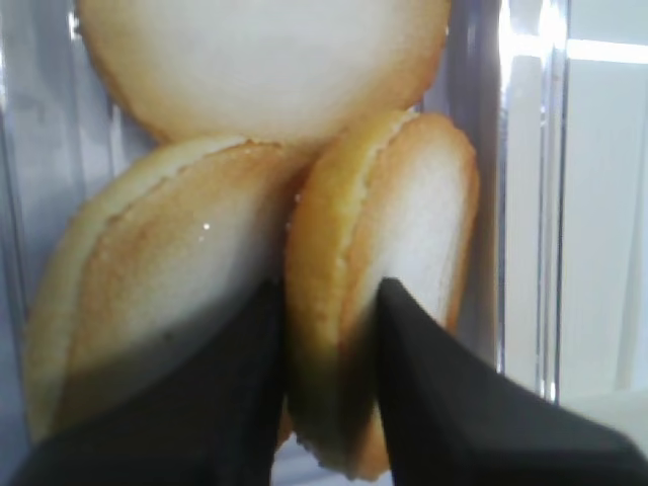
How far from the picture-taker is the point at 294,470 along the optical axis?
18.1 centimetres

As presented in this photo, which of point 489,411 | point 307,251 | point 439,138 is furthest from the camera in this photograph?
point 439,138

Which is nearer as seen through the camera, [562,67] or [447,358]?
[447,358]

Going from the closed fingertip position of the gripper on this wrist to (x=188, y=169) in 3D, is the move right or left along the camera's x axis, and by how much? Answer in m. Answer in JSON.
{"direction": "left", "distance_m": 0.029}

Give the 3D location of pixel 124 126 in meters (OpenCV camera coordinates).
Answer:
(-0.060, -0.028, 0.150)

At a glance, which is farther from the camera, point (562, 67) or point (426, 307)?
point (562, 67)

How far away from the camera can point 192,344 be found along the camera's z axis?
10.9 cm

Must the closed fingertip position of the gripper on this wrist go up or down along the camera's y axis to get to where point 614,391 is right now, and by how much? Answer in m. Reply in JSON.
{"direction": "down", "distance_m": 0.045}

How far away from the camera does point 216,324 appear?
0.112 metres

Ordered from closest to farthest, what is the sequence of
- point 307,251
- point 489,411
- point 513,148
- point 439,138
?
1. point 489,411
2. point 307,251
3. point 439,138
4. point 513,148

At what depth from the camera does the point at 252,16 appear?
0.125 meters

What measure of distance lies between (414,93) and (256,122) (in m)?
0.048

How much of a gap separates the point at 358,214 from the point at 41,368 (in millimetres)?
65

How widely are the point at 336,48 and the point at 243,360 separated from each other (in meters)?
0.087

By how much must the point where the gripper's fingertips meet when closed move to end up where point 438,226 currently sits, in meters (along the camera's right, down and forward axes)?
(0.030, -0.026, 0.016)

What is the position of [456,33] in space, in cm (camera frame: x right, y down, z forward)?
(4.4, -6.3, 16.8)

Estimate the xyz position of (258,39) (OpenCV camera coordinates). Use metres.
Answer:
(-0.017, -0.046, 0.126)

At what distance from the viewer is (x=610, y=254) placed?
0.203 m

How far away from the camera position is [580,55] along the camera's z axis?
186 mm

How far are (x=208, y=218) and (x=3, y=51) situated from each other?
8.7 centimetres

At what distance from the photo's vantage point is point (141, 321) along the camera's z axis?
0.099 m

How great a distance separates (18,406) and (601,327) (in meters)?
0.216

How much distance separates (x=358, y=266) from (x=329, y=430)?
0.037 metres

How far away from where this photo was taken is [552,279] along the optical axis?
0.646 feet

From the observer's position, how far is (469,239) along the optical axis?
163 mm

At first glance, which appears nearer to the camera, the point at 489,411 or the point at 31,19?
the point at 489,411

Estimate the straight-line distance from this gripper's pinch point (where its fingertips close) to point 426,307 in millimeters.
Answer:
35
